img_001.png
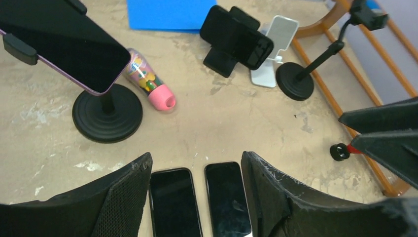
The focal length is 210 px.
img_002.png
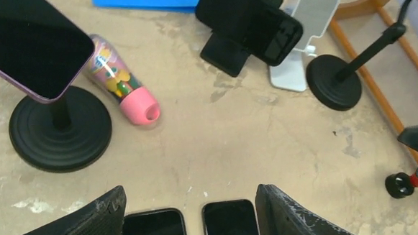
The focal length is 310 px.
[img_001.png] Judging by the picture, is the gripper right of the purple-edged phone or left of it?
right
